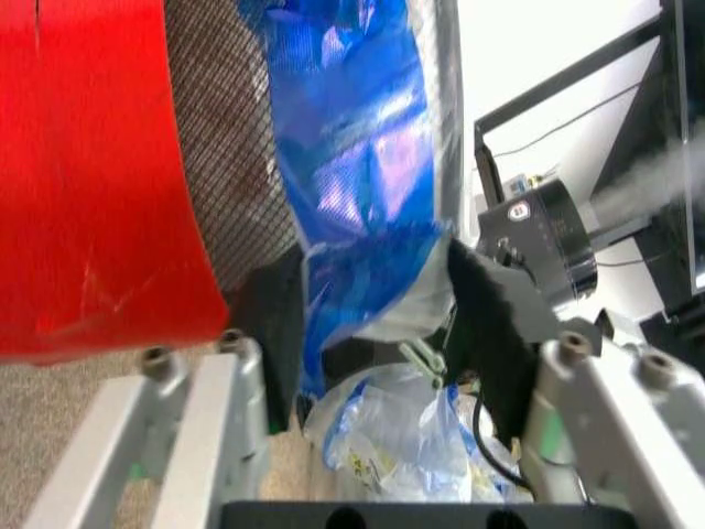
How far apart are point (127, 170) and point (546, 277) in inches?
27.25

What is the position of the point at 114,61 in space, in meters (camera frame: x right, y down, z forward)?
(-0.087, -0.057, 0.130)

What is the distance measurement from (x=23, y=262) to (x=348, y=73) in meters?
0.14

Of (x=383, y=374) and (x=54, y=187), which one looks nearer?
(x=54, y=187)

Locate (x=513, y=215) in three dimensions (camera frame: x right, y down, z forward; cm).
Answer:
(34.1, -8.1, 74.4)

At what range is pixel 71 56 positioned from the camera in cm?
13.1

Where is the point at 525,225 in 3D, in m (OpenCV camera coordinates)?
(0.355, -0.063, 0.720)

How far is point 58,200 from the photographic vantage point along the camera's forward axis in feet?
0.45

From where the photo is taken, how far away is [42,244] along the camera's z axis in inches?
5.59

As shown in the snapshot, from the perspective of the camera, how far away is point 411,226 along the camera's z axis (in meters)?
0.14

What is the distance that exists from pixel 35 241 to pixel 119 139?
0.160ft

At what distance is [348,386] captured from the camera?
0.72m

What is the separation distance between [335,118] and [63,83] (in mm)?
102

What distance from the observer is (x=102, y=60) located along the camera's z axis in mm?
130

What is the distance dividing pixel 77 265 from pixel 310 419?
621mm

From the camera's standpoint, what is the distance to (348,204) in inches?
5.15

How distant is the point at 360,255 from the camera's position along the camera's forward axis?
0.448 feet

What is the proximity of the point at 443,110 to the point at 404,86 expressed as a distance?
0.82 inches

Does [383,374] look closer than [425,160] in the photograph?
No

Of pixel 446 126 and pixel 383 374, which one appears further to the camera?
pixel 383 374

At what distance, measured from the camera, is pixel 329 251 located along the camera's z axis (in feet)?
0.45
